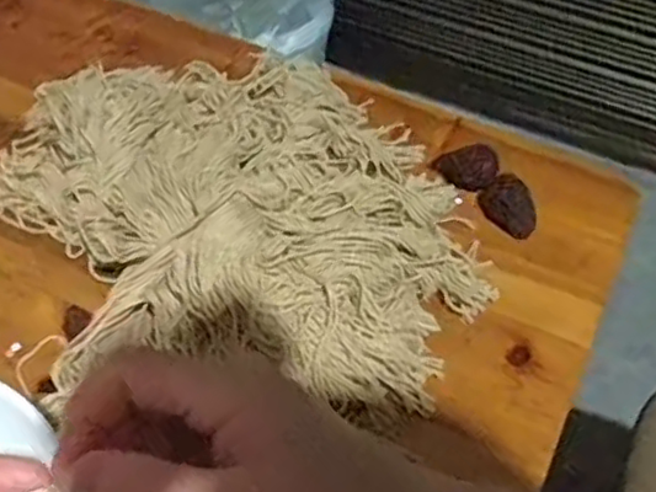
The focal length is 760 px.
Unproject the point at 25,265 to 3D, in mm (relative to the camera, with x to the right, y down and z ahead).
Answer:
(-192, 12, 484)

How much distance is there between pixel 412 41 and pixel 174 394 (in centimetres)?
148.0

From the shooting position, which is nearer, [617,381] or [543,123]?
[617,381]

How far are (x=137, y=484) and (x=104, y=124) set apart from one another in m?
0.303

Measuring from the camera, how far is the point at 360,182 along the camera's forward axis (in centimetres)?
48.0

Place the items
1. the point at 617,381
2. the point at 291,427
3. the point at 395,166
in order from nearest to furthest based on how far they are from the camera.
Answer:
the point at 291,427 → the point at 395,166 → the point at 617,381

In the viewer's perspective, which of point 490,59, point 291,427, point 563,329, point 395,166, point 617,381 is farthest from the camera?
point 490,59

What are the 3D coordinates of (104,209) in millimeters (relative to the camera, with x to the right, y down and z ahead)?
(-136, -22, 464)

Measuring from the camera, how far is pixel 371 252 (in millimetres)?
440

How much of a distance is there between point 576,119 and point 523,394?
124.5 cm

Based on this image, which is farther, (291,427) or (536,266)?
(536,266)

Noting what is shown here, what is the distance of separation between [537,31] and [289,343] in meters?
1.233

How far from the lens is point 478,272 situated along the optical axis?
488 mm

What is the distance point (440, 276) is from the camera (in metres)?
0.471

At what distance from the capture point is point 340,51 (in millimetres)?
1716

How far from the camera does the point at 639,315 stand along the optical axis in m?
1.378

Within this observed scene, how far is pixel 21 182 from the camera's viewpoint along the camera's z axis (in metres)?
0.504

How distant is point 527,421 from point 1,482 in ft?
0.932

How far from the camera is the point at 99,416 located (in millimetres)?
249

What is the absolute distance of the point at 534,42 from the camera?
58.30 inches

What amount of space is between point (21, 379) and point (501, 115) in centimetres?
139.9

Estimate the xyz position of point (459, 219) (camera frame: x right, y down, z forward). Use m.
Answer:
(0.090, -0.018, 0.518)
